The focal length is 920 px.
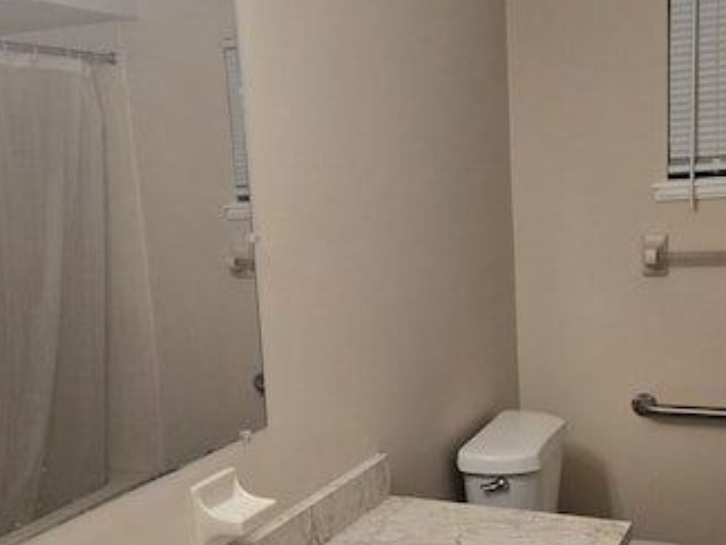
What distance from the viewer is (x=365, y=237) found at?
1.99 m

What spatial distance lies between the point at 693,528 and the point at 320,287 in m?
1.66

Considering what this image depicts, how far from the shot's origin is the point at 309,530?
170cm

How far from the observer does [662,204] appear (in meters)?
2.73

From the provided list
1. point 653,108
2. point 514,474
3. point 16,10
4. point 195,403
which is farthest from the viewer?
point 653,108

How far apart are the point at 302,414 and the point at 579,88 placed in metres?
1.55

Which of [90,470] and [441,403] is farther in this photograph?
[441,403]

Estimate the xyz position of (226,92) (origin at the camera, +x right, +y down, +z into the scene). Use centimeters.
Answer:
(-23, -30, 158)

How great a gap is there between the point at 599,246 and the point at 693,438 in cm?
66

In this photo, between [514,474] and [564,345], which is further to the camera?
[564,345]

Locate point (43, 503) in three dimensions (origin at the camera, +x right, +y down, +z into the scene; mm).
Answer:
(-423, 307, 1203)

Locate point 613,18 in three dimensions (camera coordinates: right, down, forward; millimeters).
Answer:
(737, -740, 2751)

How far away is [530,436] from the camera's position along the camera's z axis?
7.98ft

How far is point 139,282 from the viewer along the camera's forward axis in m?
1.39

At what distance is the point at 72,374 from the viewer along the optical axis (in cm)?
127

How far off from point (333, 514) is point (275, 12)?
957 mm

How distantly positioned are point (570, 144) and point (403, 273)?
96 centimetres

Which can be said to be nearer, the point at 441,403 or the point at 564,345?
the point at 441,403

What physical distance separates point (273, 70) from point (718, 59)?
1.51m

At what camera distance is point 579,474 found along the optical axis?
2.93m

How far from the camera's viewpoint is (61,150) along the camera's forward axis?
1.27m

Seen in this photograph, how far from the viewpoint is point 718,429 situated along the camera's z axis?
272 centimetres

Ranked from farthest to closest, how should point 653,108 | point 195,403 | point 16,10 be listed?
1. point 653,108
2. point 195,403
3. point 16,10
